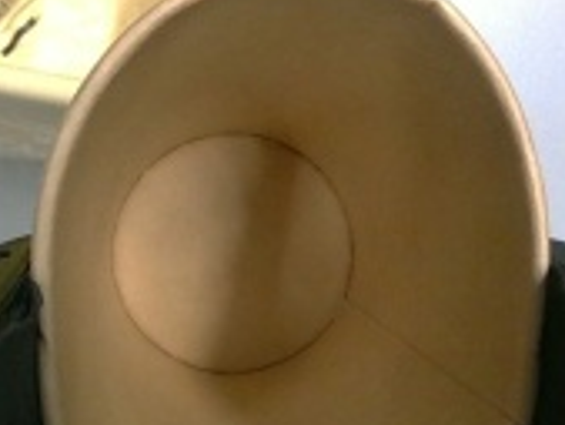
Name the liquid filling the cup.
None; the cup is empty.
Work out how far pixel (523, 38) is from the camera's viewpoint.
371 mm.
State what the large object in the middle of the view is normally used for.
It is normally used for holding drinks.
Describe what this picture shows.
A close-up view into an empty tan paper cup, with dark shapes at the left and right edges and a pale background behind it.
